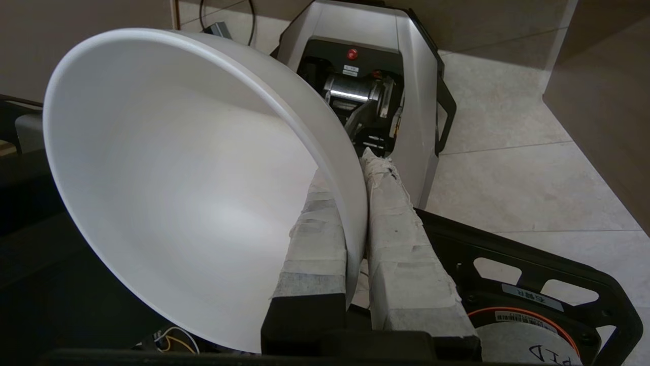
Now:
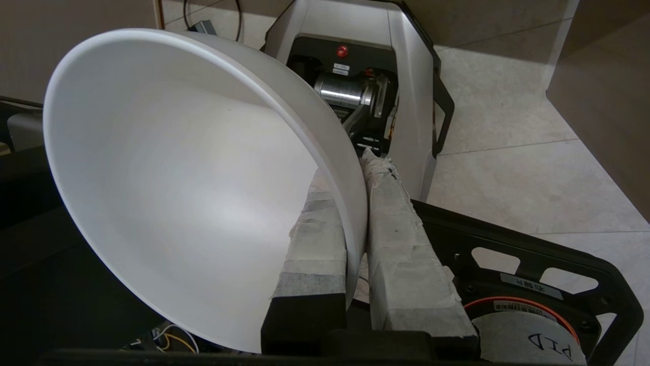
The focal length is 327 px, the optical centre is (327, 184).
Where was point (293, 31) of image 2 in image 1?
[306, 34]
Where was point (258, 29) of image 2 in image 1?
[272, 31]
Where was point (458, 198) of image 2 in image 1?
[458, 196]
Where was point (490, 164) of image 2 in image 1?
[489, 164]
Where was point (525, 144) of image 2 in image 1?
[522, 145]
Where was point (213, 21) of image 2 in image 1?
[227, 23]
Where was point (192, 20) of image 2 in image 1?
[207, 22]
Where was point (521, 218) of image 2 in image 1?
[518, 216]
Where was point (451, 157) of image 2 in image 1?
[452, 157]
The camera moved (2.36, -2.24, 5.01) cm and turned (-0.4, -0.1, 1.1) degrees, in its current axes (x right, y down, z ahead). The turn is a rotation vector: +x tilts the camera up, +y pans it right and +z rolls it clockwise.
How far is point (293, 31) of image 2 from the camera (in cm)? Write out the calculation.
Same point in image 1: (306, 34)
Lens distortion: small
With the camera's turn undone = (306, 34) rotated by (0.4, 0.1, -1.1) degrees = (304, 32)
Disparity in x = 304 - 293 = 11 px
Pixels from centre = 304 - 327 = -23 px
Depth = (focal length × move right - pixels from centre × move ahead) / disparity = (327 × 2.36 - (-23) × 5.01) / 11 = (771.72 - (-115.23)) / 11 = 886.95 / 11 = 80.6 cm
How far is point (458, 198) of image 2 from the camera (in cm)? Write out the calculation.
Same point in image 1: (458, 196)
Lens distortion: small
With the camera's turn undone = (458, 196) rotated by (0.4, 0.1, -1.1) degrees = (459, 191)
Disparity in y = 191 - 198 = -7 px, too small to triangulate
Estimated depth ≈ 112.5 cm
